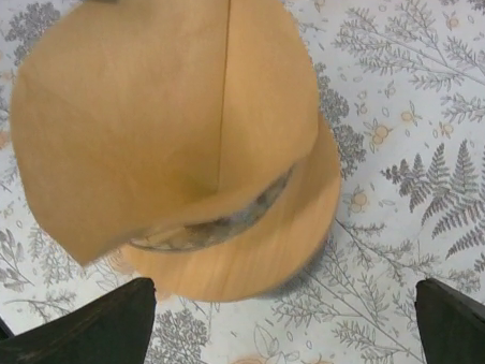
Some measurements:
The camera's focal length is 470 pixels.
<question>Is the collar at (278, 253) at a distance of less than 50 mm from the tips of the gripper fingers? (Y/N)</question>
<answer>N</answer>
